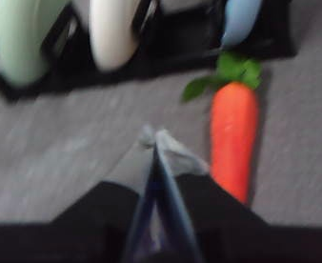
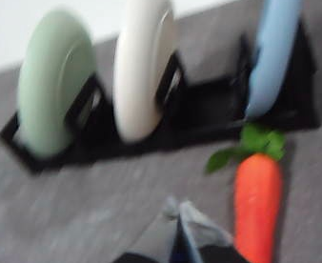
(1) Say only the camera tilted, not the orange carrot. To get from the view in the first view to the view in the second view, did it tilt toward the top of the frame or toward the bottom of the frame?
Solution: toward the top of the frame
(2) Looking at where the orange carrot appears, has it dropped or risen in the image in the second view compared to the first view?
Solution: dropped
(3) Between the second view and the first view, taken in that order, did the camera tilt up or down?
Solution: down
